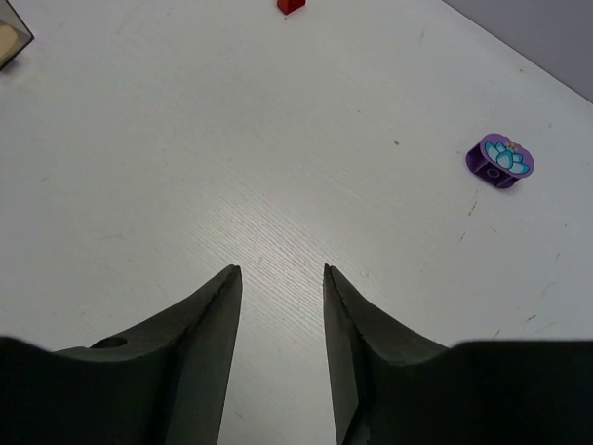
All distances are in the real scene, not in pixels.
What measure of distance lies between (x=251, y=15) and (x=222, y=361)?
1.528 feet

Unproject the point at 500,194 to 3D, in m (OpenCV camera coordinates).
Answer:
(0.231, -0.031, 0.429)

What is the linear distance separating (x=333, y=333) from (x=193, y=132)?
1.160ft

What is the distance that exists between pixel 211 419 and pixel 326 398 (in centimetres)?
27.5

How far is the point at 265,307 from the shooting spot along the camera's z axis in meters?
0.367

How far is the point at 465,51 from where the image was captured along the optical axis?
0.485m

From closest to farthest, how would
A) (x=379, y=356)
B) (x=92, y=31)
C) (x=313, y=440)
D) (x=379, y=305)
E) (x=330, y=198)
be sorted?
(x=379, y=356)
(x=313, y=440)
(x=379, y=305)
(x=330, y=198)
(x=92, y=31)

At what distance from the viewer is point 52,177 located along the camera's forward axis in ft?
1.275

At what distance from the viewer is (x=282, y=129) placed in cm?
42.8

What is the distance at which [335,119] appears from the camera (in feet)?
1.438

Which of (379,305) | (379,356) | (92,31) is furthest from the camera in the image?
(92,31)

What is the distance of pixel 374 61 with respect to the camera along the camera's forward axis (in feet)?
1.534

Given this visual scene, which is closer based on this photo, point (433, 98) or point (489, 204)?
point (489, 204)

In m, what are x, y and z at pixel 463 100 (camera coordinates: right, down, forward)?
(0.202, -0.148, 0.463)

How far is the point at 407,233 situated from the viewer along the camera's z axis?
40.4 centimetres

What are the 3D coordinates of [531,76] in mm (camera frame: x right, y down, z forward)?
(297, -185, 483)

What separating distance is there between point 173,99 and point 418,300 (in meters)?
0.342

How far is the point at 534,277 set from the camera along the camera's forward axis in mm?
402

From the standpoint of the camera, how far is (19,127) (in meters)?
0.402

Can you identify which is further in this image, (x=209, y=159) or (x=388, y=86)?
(x=388, y=86)

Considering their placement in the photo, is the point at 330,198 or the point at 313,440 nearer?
the point at 313,440

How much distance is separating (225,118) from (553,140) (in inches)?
15.35

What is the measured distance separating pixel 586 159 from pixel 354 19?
330 mm
